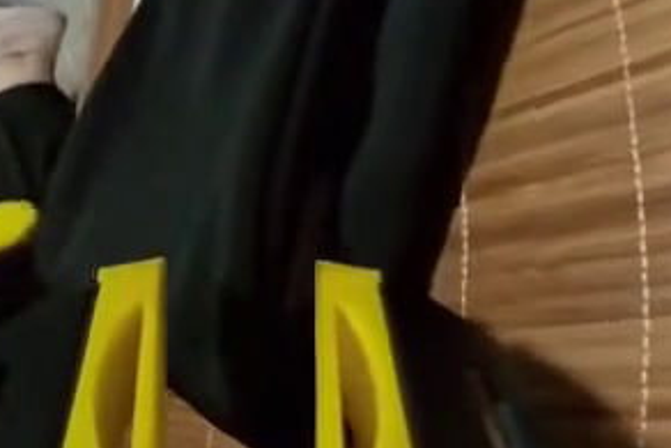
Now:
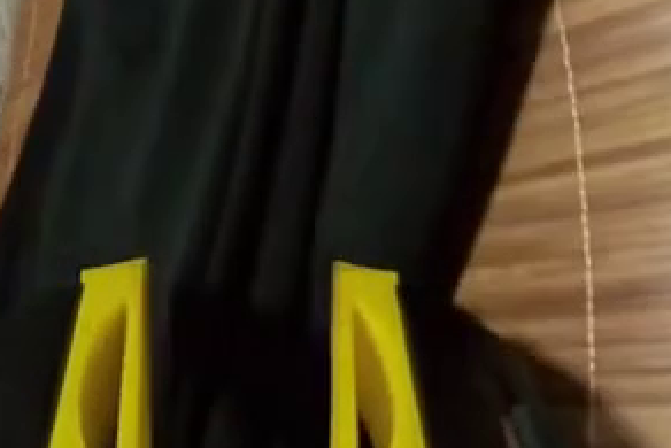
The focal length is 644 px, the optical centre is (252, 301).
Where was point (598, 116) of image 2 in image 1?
[644, 23]
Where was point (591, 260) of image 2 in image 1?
[641, 167]
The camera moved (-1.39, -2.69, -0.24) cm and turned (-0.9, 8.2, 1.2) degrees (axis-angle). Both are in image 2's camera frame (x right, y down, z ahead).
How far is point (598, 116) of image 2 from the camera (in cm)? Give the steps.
In image 1: (644, 23)
Lens distortion: too large to triangulate
Depth ≈ 15.7 cm
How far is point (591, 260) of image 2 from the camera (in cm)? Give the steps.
In image 1: (641, 167)
Lens distortion: too large to triangulate
Depth ≈ 15.5 cm
